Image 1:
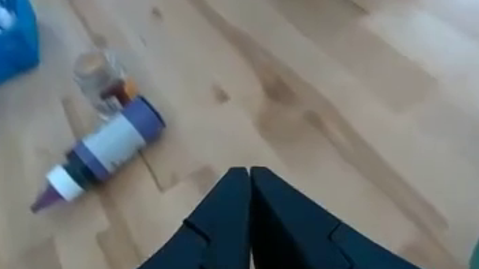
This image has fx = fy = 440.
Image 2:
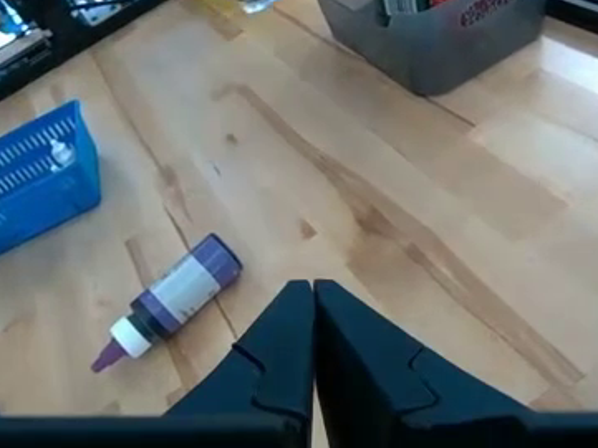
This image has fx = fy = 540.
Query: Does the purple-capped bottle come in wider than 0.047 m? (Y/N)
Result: N
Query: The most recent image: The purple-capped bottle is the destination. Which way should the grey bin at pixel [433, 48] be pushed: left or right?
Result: left
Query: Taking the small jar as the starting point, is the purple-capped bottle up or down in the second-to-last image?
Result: down
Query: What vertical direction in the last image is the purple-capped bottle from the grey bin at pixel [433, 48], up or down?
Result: down
